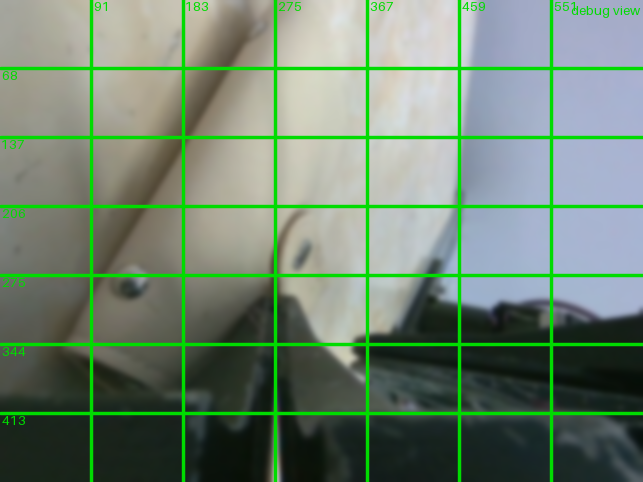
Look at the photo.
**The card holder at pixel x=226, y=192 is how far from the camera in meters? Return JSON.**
{"result_m": 0.114}

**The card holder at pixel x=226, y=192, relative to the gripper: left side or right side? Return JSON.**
{"result": "left"}

